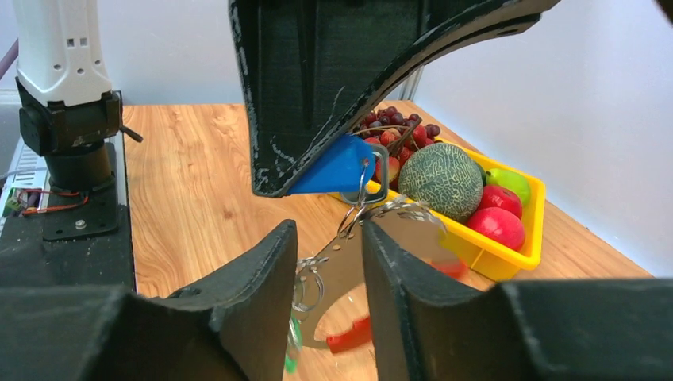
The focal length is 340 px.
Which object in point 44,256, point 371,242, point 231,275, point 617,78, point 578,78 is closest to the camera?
point 231,275

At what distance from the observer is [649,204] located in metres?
0.55

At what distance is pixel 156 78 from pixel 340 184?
2.260ft

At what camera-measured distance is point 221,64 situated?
2.343ft

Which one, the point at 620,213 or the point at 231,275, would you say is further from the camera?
the point at 620,213

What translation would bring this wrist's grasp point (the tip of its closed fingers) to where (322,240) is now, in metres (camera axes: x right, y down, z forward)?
(-0.008, 0.051, 0.309)

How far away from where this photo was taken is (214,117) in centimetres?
66.6

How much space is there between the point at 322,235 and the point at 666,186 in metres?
0.54

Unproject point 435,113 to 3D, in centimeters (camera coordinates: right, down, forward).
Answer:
(28.0, -20.7, 93.0)

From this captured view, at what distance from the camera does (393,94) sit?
989 millimetres

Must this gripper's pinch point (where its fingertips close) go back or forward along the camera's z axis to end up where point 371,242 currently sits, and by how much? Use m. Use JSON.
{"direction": "back", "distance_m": 0.028}

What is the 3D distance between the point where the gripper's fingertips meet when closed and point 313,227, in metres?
0.33

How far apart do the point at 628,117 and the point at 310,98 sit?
2.193 feet

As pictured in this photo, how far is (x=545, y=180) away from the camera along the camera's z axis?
692 millimetres

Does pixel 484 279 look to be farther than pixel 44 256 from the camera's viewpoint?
Yes

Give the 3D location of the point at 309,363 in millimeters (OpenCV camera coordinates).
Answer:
(-22, 167, 323)

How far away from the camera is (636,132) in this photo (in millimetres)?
552

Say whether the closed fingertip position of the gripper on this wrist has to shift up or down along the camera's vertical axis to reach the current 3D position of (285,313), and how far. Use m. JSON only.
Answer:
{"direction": "down", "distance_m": 0.024}

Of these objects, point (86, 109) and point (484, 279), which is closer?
point (86, 109)

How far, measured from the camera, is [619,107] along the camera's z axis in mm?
568

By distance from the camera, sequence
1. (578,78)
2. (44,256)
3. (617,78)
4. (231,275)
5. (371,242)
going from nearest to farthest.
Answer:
(231,275), (371,242), (44,256), (617,78), (578,78)

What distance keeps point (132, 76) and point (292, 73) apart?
2.240 ft

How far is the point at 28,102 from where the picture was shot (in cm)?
34.4

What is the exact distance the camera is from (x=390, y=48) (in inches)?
4.35

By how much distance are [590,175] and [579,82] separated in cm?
16.9

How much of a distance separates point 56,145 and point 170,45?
1.238 feet

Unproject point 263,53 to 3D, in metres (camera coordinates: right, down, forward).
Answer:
(-0.024, -0.047, 0.118)
